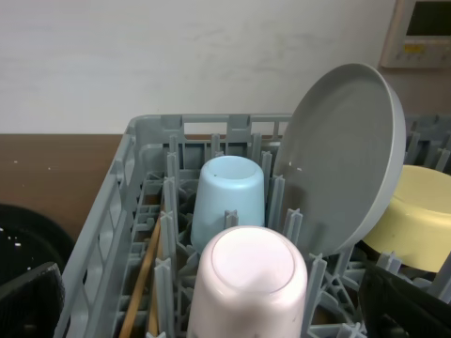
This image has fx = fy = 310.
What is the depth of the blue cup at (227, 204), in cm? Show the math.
True size ≈ 6.5 cm
Endpoints: (195, 204), (264, 204)
Apparent size = 264 - 195 = 69 px
Depth = focal length · true size / apparent size = 310 · 6.5 / 69 = 29.2 cm
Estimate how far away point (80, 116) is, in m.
0.613
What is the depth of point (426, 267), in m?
0.285
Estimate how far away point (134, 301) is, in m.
0.254
